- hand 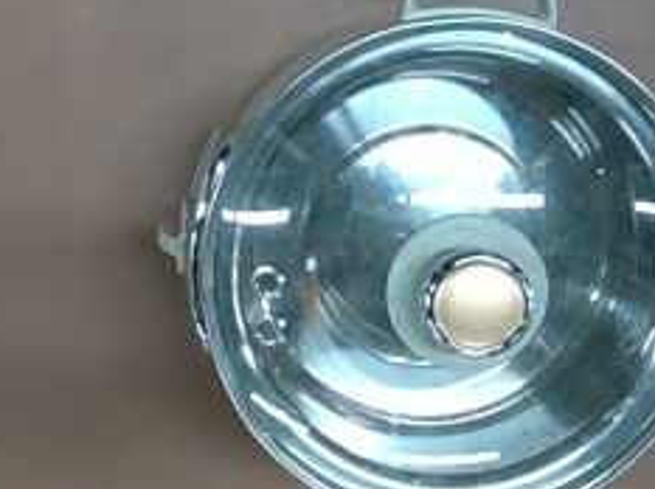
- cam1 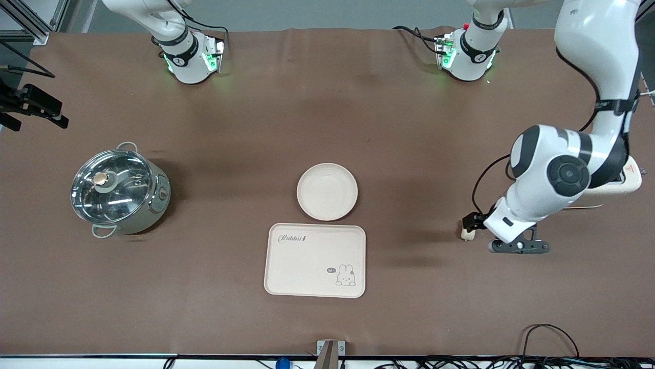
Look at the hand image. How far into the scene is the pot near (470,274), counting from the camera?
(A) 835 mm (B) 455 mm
(B)
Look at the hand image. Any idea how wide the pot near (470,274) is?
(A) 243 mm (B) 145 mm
(A)
